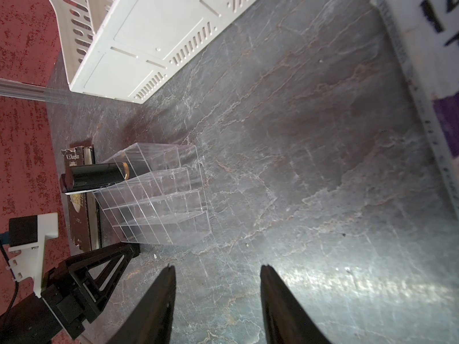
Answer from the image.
> How far must I translate sideways so my jaws align with the organizer @ (129, 42)?
[A] right 8 centimeters [B] left 8 centimeters
B
> Should the end effector go left or right so it's aligned with the dark book @ (83, 214)?
[A] left [B] right
A
> Distance from the jaw tips to the dark book @ (83, 214) along the approach axis?
[A] 39 centimeters [B] 18 centimeters [C] 27 centimeters
C
> How much up or down, in end-effector terms, separates the jaws' aim from the organizer @ (129, 42)?
[A] up 10 centimeters [B] down 10 centimeters
A
> Depth reading at the organizer @ (129, 42)?
[A] 2 centimeters [B] 17 centimeters [C] 4 centimeters [D] 9 centimeters
B
